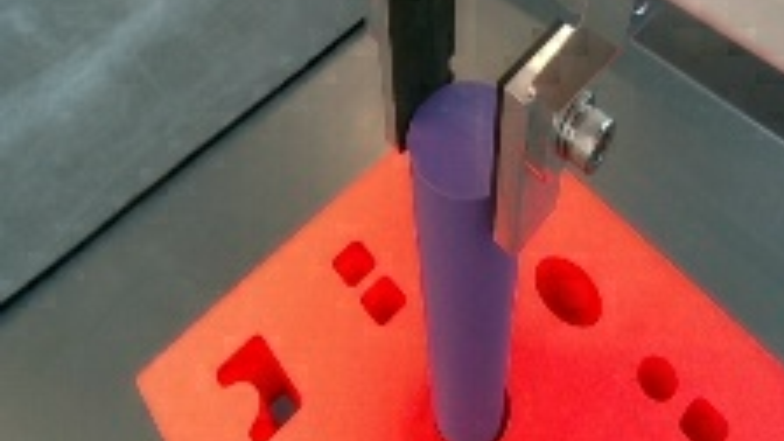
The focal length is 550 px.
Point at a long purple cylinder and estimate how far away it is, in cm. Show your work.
Location: (467, 278)
Edges: (420, 272), (514, 262)
Apparent span = √((514 - 420)² + (272 - 262)²) = 95 px
Physical span ≈ 2.8 cm
Distance from the camera = focal length · physical span / apparent span = 550 · 2.8 / 95 = 16.2 cm
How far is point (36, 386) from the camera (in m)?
0.322
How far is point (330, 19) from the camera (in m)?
0.447
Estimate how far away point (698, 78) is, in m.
0.409
